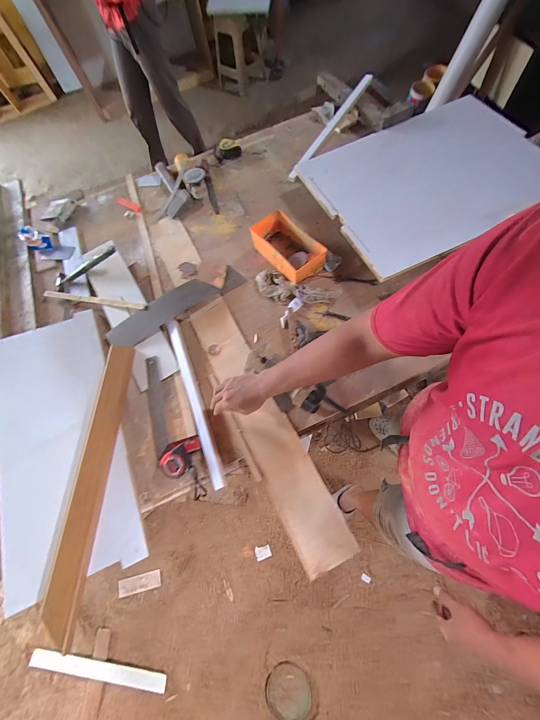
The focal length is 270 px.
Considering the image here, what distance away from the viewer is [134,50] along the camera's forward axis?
150.5cm

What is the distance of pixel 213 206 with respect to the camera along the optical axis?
1.039m

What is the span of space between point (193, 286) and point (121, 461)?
0.547 meters

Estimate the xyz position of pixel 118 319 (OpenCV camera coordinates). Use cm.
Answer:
(-48.6, -13.0, 86.3)

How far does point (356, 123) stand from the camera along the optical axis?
1139 millimetres

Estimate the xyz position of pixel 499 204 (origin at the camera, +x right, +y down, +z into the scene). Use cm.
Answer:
(83.5, -56.5, 97.8)

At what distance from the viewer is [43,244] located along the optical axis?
38.69 inches

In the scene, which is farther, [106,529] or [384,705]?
[384,705]

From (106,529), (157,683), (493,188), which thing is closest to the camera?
(106,529)

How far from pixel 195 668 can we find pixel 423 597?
0.993 meters

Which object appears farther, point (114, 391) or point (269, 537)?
point (269, 537)

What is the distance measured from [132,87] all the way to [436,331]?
7.889 ft

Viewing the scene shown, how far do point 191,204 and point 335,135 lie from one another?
2.179 ft

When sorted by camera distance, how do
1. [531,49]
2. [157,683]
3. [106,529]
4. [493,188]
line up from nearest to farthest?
[106,529] → [493,188] → [157,683] → [531,49]

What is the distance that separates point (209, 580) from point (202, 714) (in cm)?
43.1

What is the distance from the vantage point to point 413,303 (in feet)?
1.153

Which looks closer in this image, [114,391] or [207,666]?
[114,391]

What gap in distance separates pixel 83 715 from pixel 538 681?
5.393 feet

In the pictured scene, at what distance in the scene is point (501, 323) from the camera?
0.248 metres

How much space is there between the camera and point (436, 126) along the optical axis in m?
0.936

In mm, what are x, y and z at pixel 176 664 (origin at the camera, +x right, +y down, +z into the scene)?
(-393, 1276, 1125)

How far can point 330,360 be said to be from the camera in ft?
1.637

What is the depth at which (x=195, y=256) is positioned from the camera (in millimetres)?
939
